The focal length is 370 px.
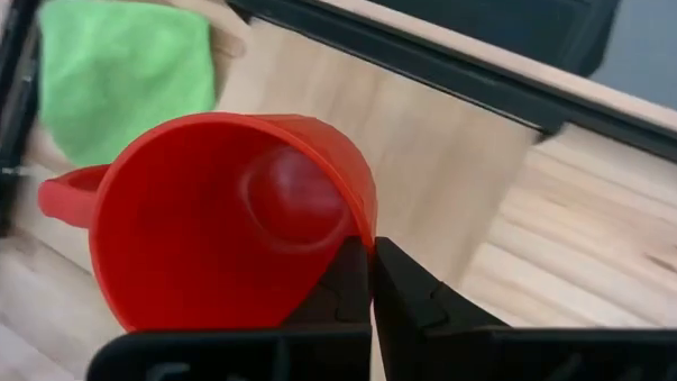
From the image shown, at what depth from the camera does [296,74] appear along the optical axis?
0.24 m

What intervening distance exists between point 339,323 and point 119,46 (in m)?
0.46

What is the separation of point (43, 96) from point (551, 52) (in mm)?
540

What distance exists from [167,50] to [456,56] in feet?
1.02

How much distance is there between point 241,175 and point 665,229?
36.5cm

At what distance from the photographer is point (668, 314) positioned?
0.32 meters

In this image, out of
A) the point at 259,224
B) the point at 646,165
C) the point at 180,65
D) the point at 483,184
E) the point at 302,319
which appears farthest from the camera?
the point at 180,65

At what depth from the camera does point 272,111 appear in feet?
0.81

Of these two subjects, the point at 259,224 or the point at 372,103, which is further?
the point at 372,103

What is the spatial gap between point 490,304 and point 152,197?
0.33 m

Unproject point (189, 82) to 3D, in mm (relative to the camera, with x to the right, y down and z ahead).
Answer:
(-168, -122, 411)

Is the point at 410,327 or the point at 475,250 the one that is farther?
the point at 475,250

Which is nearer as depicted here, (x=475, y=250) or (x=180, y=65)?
(x=475, y=250)

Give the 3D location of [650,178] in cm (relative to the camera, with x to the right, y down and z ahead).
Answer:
(27.6, -1.1, 31.6)

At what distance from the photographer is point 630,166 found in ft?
1.05

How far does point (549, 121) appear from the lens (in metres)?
0.18

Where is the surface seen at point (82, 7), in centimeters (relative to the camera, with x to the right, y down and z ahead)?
(-29.6, -21.1, 41.9)

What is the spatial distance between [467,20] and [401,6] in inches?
2.69

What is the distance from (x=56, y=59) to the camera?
0.41 m

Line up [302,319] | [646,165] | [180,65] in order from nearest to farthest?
[302,319], [646,165], [180,65]

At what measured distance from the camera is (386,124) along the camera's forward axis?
0.739ft

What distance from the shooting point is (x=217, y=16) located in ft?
1.34

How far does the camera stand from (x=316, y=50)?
0.766ft
